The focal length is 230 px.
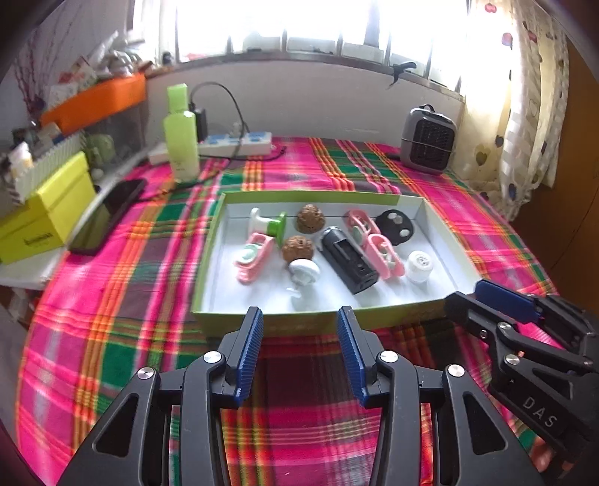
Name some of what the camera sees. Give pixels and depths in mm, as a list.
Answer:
- white mushroom-shaped knob [303,271]: 181 mm

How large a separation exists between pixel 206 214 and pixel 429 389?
27.2cm

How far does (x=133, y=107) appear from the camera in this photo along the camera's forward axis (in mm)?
370

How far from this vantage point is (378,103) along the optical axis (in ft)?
1.686

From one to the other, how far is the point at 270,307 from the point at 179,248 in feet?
0.398

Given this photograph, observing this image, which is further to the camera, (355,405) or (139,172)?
(139,172)

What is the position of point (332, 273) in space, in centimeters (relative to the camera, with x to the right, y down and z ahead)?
(3.0, 1.7, 20.8)

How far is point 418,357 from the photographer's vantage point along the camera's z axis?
6.03 inches

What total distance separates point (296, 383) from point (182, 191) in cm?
29.3

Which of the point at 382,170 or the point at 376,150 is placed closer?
the point at 382,170

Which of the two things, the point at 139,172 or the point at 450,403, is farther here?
the point at 139,172

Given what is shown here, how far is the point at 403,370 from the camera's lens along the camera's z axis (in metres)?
0.069

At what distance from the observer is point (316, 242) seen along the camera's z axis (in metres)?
0.234

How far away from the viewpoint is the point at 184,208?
0.271m

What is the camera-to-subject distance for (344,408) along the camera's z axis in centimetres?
12.7

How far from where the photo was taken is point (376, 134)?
0.581m

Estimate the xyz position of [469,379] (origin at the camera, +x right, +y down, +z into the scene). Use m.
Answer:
(0.060, 0.044, 0.056)

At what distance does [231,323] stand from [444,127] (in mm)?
488
